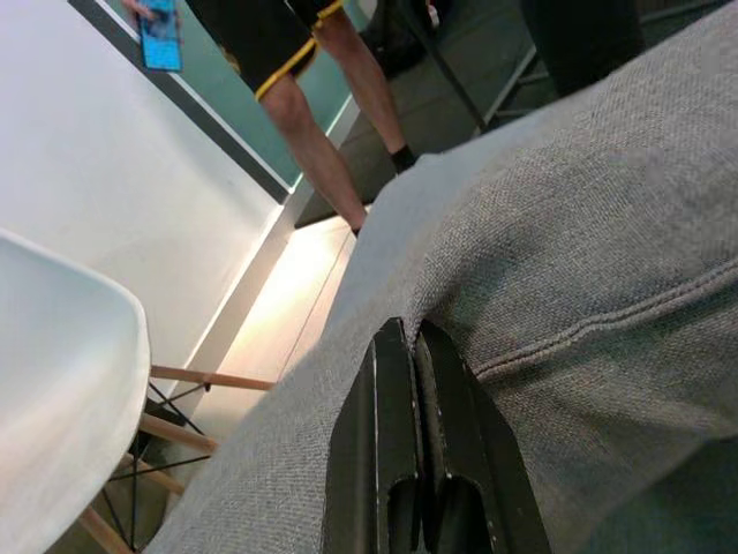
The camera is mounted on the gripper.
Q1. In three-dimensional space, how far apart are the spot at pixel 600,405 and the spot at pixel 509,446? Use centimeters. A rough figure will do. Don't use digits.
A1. Four centimetres.

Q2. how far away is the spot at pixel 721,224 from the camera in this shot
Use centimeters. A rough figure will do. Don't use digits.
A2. Eight centimetres.

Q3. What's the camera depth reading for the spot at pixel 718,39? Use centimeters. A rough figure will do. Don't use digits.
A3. Ten centimetres.

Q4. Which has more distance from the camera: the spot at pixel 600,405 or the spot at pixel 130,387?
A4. The spot at pixel 130,387.

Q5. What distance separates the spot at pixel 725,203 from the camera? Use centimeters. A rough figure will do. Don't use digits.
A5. Eight centimetres.

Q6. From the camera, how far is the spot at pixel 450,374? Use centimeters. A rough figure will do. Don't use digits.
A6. Eight centimetres.

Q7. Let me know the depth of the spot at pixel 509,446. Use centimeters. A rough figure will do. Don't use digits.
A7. Seven centimetres.

